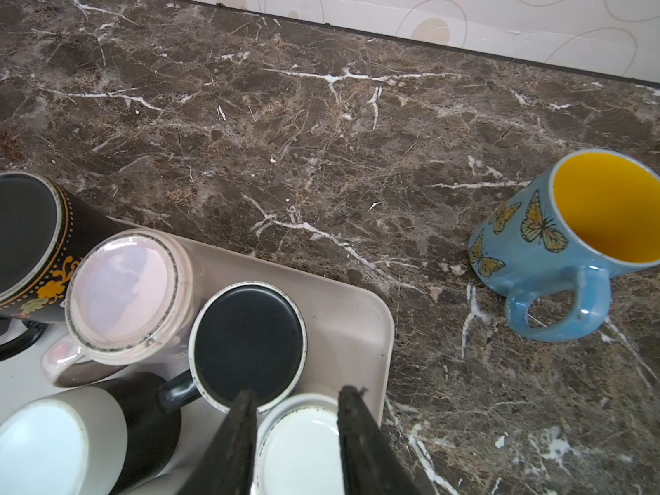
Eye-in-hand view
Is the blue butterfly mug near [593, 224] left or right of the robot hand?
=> Right for the blue butterfly mug near [593, 224].
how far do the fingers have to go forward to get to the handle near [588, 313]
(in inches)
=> Around 3.2 in to go.
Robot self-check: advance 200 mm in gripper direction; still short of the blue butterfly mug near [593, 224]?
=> no
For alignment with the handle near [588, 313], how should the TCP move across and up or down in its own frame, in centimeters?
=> Move the gripper 19.4 cm to the right and 3.3 cm down.
